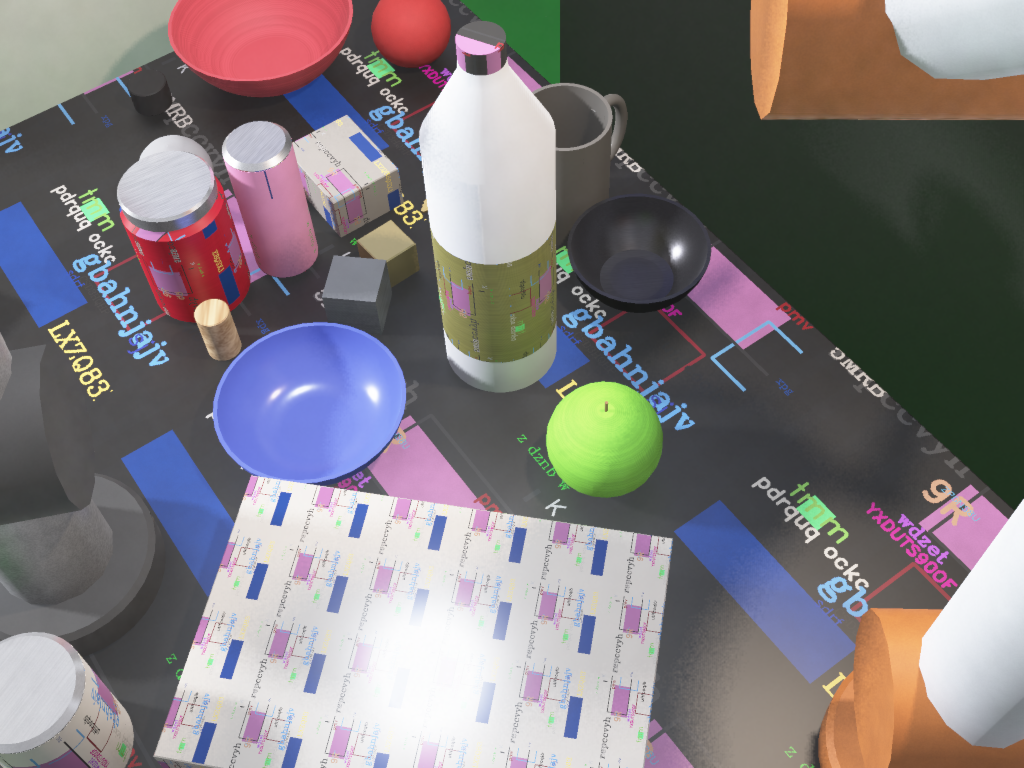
the block @ <358, 293> distance to camera = 0.975m
camera-nearest of the jar @ <183, 233> and the cylinder @ <149, 92> = the jar
the bowl @ <310, 403> depth from viewpoint = 0.965m
estimated depth of the spot at <76, 713> = 0.727m
farther target (the spot at <79, 754>, the spot at <853, 333>) = the spot at <853, 333>
nearer of the spot at <435, 661> and the spot at <613, 102> = the spot at <435, 661>
